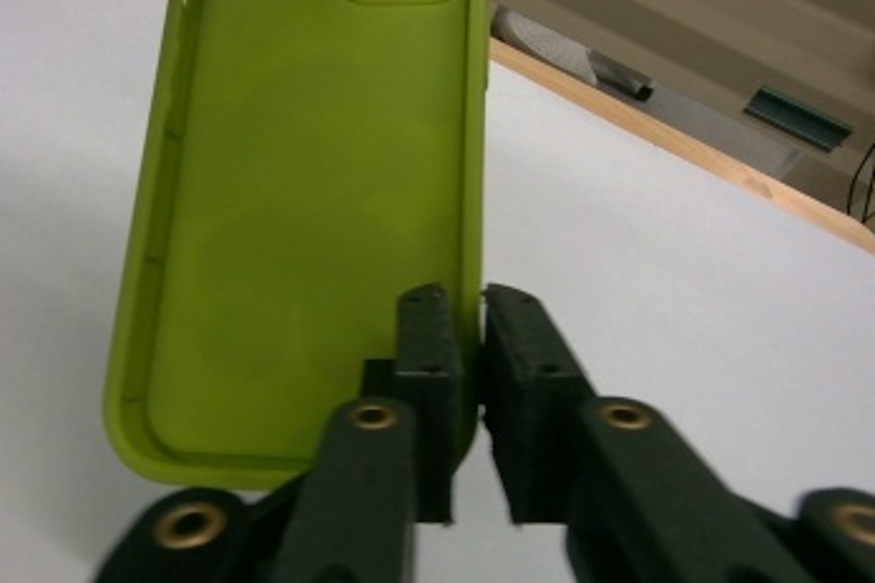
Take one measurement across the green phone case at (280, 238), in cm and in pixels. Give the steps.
Actual size ≈ 6.5 cm
Edges: (132, 233), (479, 245)
Apparent size = sqrt((479 - 132)^2 + (245 - 233)^2) = 347 px
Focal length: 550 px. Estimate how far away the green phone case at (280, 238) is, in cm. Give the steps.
Depth = focal length * actual size / apparent size = 550 * 6.5 / 347 = 10.3 cm
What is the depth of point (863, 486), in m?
0.224
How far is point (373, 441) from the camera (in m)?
0.061
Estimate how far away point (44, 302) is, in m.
0.182
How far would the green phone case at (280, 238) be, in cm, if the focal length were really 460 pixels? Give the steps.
Depth = focal length * actual size / apparent size = 460 * 6.5 / 347 = 8.6 cm
